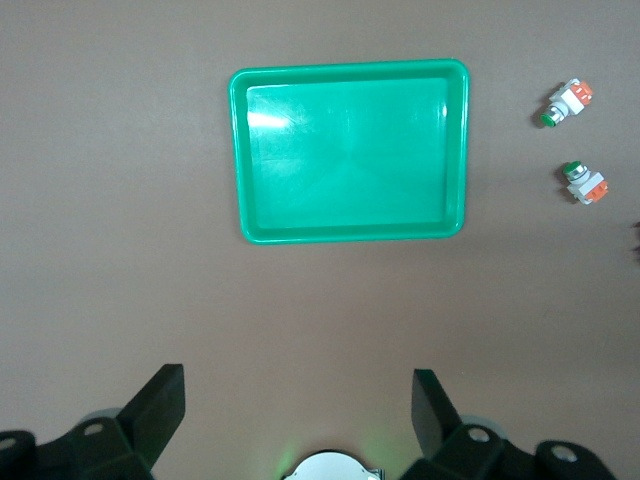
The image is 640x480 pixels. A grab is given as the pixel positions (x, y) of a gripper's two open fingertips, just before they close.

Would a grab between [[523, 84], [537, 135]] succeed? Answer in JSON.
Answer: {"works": false, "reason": "slips"}

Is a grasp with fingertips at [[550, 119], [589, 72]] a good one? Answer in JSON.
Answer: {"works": false, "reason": "finger_hits_object"}

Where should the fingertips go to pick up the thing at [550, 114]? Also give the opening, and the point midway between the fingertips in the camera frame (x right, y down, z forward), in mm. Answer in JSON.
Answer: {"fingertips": [[546, 91], [572, 119]], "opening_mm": 59, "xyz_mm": [343, -202, 557]}

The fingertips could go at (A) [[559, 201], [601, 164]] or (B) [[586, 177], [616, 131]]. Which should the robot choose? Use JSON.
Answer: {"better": "A", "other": "finger_hits_object"}

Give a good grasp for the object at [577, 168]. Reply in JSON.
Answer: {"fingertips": [[563, 195], [594, 166]]}

